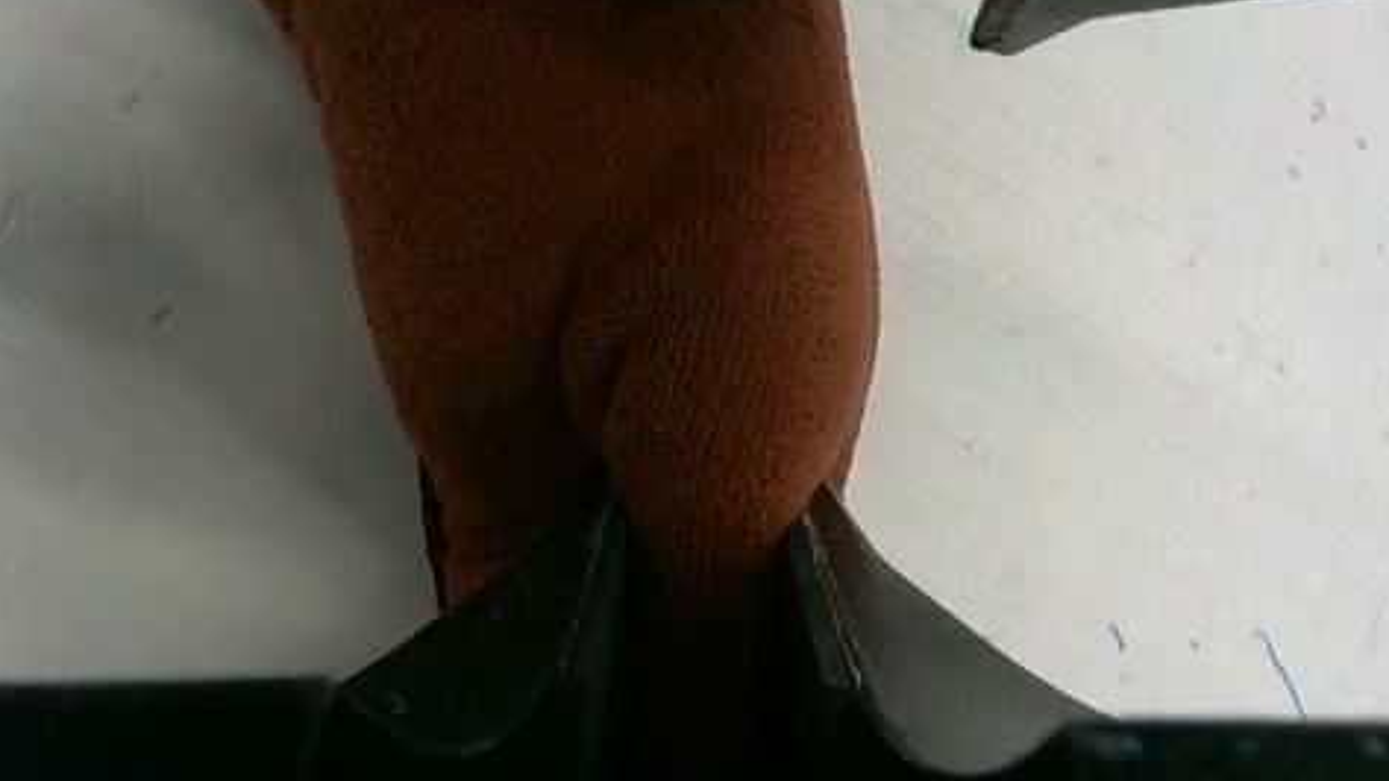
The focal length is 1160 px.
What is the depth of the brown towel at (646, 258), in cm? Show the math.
Physical size ≈ 6.2 cm
Endpoints: (384, 357), (865, 177)
Apparent size = √((865 - 384)² + (357 - 177)²) = 514 px
Distance = focal length × physical size / apparent size = 1160 × 6.2 / 514 = 14.0 cm
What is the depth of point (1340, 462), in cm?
25.5
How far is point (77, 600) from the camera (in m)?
0.153
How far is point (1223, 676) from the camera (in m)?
0.230
